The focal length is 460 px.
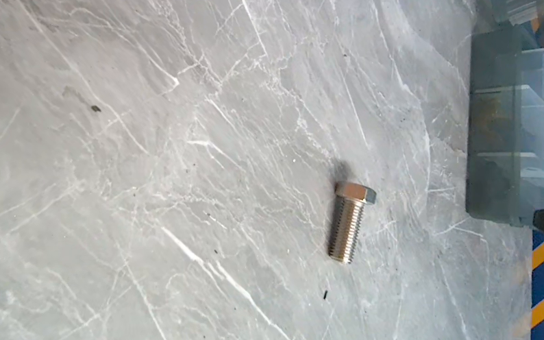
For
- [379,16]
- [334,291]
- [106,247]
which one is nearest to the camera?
[106,247]

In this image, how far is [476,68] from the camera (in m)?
0.525

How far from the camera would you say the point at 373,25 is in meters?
0.366

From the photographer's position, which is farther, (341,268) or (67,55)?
(341,268)

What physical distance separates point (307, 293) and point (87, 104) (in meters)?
0.184

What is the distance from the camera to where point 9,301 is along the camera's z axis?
0.170 m

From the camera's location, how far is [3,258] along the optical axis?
6.60 inches

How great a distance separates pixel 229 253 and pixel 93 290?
79 millimetres

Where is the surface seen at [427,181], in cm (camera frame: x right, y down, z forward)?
(14.4, 0.8, 44.6)

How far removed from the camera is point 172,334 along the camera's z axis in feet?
0.746

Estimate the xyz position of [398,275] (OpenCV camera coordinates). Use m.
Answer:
(0.104, 0.080, 0.404)

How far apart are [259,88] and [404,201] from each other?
7.83 inches

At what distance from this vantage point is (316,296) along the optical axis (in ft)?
1.038

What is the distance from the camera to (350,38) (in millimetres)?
340

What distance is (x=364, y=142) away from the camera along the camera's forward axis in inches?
14.08

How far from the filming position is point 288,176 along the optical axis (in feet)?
0.954

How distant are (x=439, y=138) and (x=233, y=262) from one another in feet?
0.951

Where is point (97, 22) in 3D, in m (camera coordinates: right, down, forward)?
(-0.076, -0.060, 0.190)

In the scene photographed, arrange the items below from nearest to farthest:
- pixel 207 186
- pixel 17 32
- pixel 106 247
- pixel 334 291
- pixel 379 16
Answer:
pixel 17 32
pixel 106 247
pixel 207 186
pixel 334 291
pixel 379 16

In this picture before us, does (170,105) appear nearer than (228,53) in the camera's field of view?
Yes

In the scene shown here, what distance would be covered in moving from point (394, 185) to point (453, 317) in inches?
7.01

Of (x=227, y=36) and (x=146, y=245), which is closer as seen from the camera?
(x=146, y=245)

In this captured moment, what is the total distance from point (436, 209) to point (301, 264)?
0.211 meters
